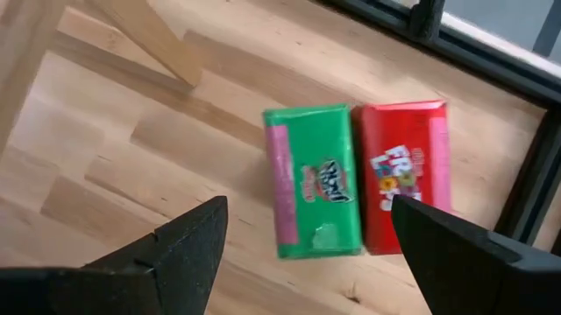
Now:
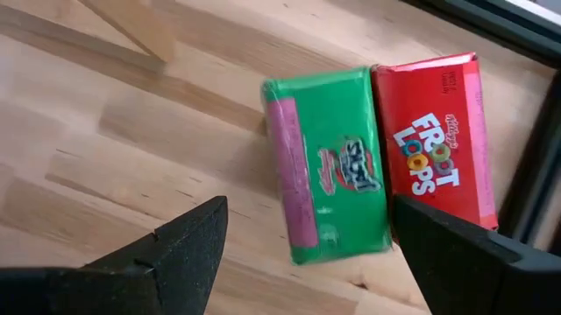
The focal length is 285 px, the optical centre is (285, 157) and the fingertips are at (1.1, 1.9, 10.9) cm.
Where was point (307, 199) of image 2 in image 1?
[291, 204]
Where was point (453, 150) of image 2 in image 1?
[418, 177]
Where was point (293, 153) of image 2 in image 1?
[282, 167]
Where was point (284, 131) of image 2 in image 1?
[276, 150]
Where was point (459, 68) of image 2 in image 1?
[428, 112]
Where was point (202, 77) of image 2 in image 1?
[223, 100]
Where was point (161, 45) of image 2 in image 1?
[189, 71]
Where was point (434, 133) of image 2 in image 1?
[403, 161]
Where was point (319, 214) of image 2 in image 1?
[300, 218]
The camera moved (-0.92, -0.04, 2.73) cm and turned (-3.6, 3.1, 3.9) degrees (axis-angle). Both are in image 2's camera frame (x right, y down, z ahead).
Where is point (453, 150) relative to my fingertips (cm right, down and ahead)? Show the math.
Same point in image 1: (418, 177)
Lens distortion: small
Without the rotation = (418, 177) rotated by (3.6, -3.1, -3.9) degrees = (400, 150)
Parallax in x = 400 − 453 = -53 px
Pixels from centre = 400 − 285 = 115 px
Depth = (focal length × move right − pixels from centre × move ahead) / parallax = (285 × (-0.92) − 115 × 2.73) / (-53) = (-262.2 − 313.95) / (-53) = -576.15 / (-53) = 10.9 cm
Right of the camera = (x − centre x) × depth / focal length = (453 − 285) × 10.9 / 285 = 6.4 cm
Down from the camera = (y − centre y) × depth / focal length = (150 − 157) × 10.9 / 285 = -0.3 cm
Offset = (right, down, depth) − fingertips = (6.4, -0.3, 10.9) − (1.1, 1.9, 10.9) = (5.3, -2.2, 0.0) cm
Between the fingers? no
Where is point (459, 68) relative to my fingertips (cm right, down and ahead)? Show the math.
Same point in image 1: (428, 112)
Lens distortion: small
Without the rotation = (428, 112) rotated by (3.6, -3.1, -3.9) degrees = (407, 86)
Parallax in x = 407 − 459 = -52 px
Pixels from centre = 407 − 285 = 122 px
Depth = (focal length × move right − pixels from centre × move ahead) / parallax = (285 × (-0.92) − 122 × 2.73) / (-52) = (-262.2 − 333.06) / (-52) = -595.26 / (-52) = 11.4 cm
Right of the camera = (x − centre x) × depth / focal length = (459 − 285) × 11.4 / 285 = 7.0 cm
Down from the camera = (y − centre y) × depth / focal length = (68 − 157) × 11.4 / 285 = -3.6 cm
Offset = (right, down, depth) − fingertips = (7.0, -3.6, 11.4) − (1.1, 1.9, 10.9) = (5.9, -5.5, 0.5) cm
Between the fingers? no
